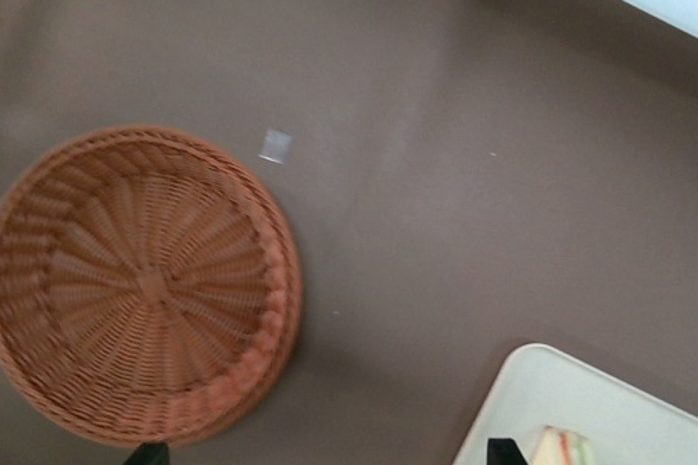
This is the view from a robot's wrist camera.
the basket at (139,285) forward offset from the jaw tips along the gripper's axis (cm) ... 37
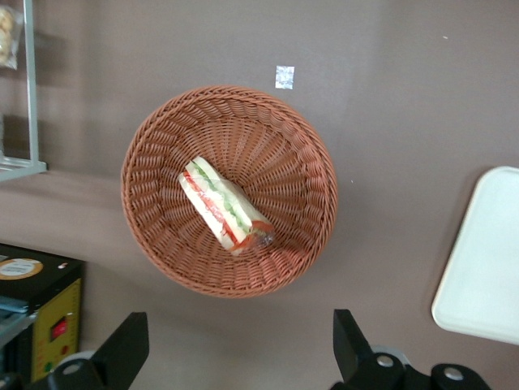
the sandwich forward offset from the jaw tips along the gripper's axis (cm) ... 23
